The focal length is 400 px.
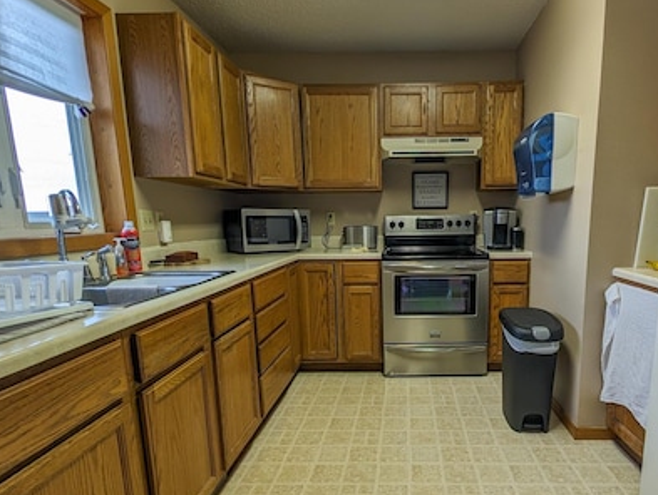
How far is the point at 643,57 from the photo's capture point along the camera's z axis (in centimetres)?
164

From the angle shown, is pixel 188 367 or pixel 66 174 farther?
pixel 66 174

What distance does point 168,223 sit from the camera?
8.23 feet

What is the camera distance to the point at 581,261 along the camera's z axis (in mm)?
1788

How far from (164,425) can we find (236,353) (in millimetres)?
573

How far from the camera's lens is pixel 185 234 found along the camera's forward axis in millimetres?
2813

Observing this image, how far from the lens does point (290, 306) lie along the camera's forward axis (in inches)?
110

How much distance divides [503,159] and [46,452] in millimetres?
3026

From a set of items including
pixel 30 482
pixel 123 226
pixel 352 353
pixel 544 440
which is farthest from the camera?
pixel 352 353

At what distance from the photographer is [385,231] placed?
327 centimetres

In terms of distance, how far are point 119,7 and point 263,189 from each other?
137cm

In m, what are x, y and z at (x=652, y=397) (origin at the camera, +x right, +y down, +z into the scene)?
(1.06, 0.49, 1.09)

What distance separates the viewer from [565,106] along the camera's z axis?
209 centimetres

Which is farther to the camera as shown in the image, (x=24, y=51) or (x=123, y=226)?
(x=123, y=226)

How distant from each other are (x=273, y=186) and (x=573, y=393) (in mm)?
2436

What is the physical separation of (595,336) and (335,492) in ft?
4.66

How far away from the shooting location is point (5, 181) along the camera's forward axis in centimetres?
175

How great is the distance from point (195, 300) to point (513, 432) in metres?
1.67

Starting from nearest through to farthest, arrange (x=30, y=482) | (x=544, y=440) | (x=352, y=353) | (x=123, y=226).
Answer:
(x=30, y=482) < (x=544, y=440) < (x=123, y=226) < (x=352, y=353)

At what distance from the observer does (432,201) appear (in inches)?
132

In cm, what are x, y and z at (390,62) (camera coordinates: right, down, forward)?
(55, -148, 337)

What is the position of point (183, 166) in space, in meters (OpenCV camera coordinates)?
(-0.71, -0.39, 2.29)

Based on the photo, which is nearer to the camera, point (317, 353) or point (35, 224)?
point (35, 224)
